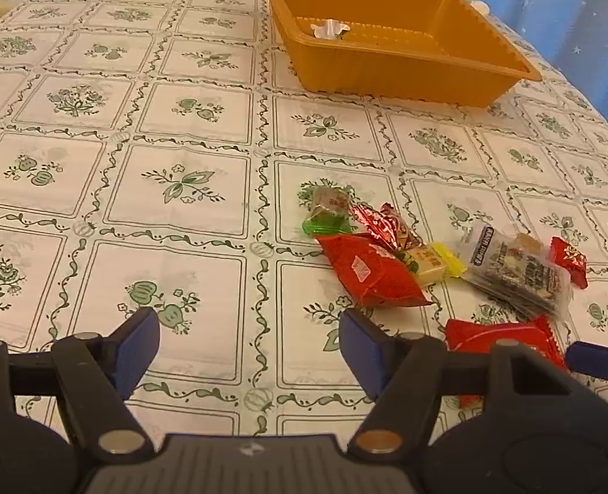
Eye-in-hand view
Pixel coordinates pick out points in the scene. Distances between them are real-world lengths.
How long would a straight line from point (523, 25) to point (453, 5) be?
around 50.9 cm

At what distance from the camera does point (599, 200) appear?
around 37.4 cm

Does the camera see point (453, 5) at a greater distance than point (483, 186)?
yes

